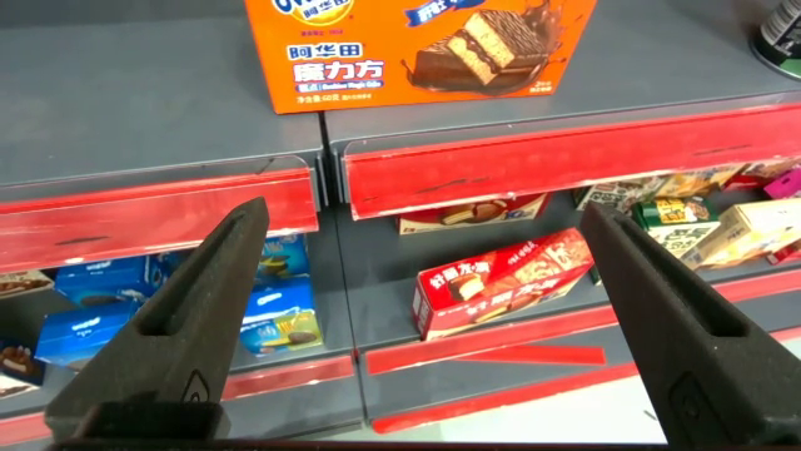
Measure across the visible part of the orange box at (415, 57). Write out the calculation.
Real span ≈ 18.4 cm
Edges: (260, 57), (570, 57)
Apparent span = 570 - 260 = 310 px
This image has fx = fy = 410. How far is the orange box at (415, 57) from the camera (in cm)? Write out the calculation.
Distance = focal length · real span / apparent span = 410 · 18.4 / 310 = 24.3 cm
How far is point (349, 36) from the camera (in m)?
0.22
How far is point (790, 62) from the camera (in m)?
0.29
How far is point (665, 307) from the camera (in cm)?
8.6
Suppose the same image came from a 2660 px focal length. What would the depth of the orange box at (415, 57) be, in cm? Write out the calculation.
Distance = focal length · real span / apparent span = 2660 · 18.4 / 310 = 157.9 cm
